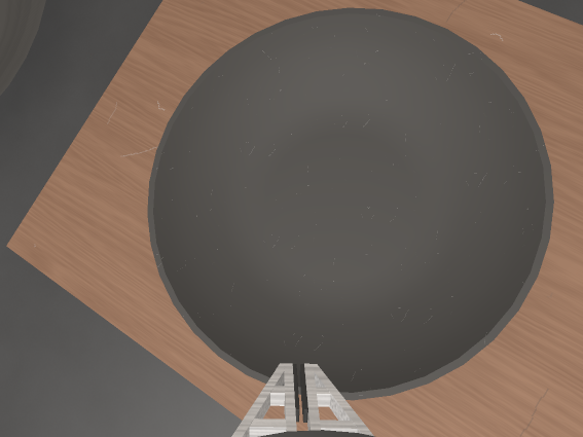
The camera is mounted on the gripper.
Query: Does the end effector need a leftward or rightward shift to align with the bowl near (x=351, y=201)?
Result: right
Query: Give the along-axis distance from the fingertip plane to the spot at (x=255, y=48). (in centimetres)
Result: 14.6
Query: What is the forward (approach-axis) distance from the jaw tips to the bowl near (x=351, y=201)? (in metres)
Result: 0.117
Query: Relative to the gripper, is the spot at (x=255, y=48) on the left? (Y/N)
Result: Y.
